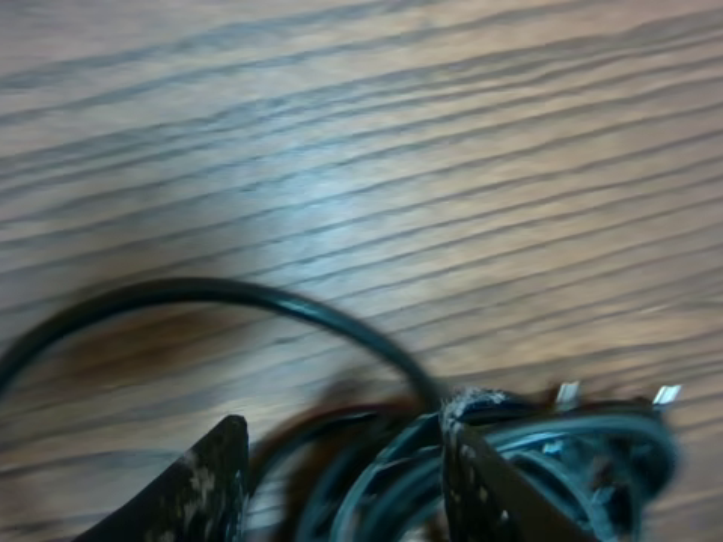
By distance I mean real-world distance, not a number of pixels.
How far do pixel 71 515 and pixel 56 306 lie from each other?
0.05 metres

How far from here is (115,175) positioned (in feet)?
0.40

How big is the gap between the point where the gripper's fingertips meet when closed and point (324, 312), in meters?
0.05

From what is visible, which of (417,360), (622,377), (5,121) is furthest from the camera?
(622,377)

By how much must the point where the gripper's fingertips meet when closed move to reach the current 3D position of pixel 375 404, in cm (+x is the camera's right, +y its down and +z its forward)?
(0.7, 0.5, 4.8)

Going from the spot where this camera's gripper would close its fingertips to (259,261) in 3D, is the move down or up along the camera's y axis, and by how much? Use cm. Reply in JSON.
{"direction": "up", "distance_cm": 3.7}

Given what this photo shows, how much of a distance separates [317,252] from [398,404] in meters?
0.05

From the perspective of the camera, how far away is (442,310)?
14.9 centimetres

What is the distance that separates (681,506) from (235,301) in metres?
0.18

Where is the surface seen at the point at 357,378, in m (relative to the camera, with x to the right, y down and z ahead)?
(-0.001, 0.031, 0.142)

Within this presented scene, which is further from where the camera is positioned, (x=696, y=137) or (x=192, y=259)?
(x=696, y=137)

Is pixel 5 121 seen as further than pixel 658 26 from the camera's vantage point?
No

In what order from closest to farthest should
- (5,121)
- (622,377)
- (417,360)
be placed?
(5,121)
(417,360)
(622,377)

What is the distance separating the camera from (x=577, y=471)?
0.503ft

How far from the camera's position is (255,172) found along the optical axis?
0.13 meters

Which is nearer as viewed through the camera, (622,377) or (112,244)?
(112,244)

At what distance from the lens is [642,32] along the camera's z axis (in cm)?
17.2

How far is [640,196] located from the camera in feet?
0.56

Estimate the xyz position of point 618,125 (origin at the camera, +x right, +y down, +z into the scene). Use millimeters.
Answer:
(88, -50, 169)

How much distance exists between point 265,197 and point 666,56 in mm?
152

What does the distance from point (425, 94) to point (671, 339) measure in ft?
0.41

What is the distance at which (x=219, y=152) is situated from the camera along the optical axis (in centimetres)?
13.0

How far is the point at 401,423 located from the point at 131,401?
75 millimetres

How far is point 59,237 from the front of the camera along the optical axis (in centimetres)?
11.9

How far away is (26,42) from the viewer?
116 millimetres

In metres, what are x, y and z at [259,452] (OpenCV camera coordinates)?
(-0.028, 0.050, 0.133)

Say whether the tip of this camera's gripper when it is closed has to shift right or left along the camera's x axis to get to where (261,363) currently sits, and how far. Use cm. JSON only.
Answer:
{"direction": "left", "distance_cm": 2.5}
